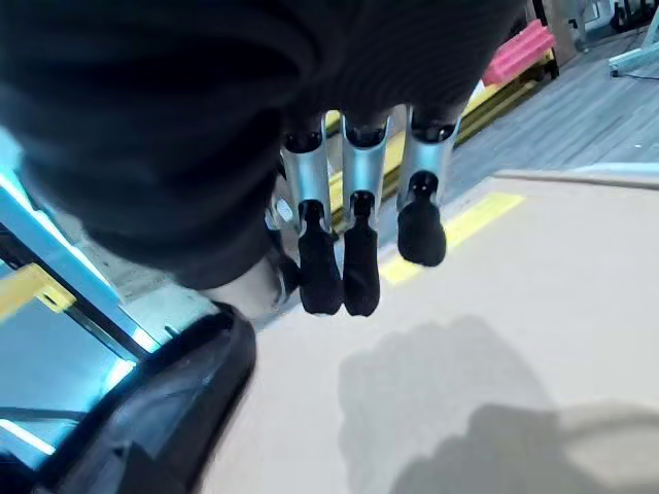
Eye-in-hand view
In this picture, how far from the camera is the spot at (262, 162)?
71 millimetres
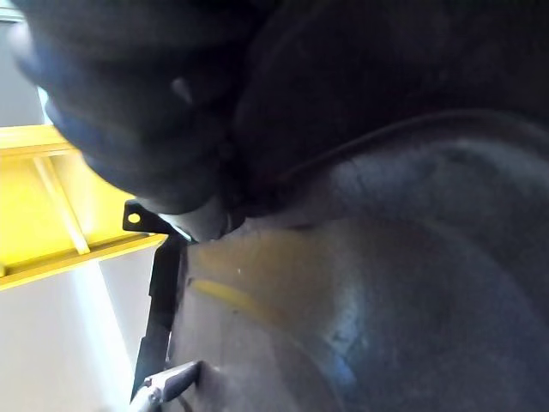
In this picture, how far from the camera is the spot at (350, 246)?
82 millimetres
